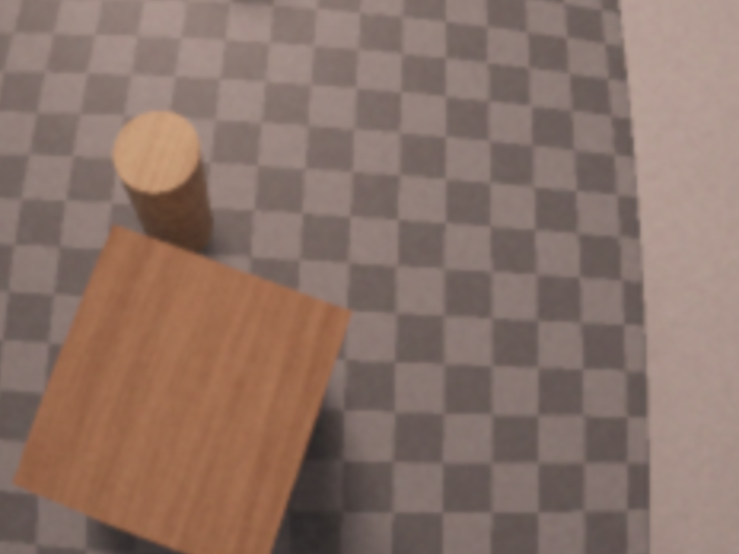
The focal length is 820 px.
Question: Which is farther away in this picture, the cylinder seen at column 167, row 179 or the block seen at column 183, row 402?
Answer: cylinder

Question: Which is farther away in this picture, the point at column 87, row 367 or the point at column 371, row 316?
Answer: point at column 371, row 316

Question: Which is farther away in this picture, the point at column 17, row 450 or the point at column 597, row 1?
Answer: point at column 597, row 1

Question: Estimate the camera's range to the point at column 351, row 81. [cm] Just the number.
Answer: 25.5

Question: distance from camera to the point at column 613, row 431, in cm? Just the number.
Answer: 23.7

Question: Judging from the image, how far is the cylinder seen at column 167, row 179 from the block seen at column 183, row 402, in cm? Just the number.
Answer: 5.5

Question: Estimate the distance from the camera to the point at column 613, row 288. [cm] Just the number.
Answer: 24.8

Question: What's the distance between the point at column 17, row 450 and the point at column 597, row 1, in cm? Just the number.
Answer: 24.1

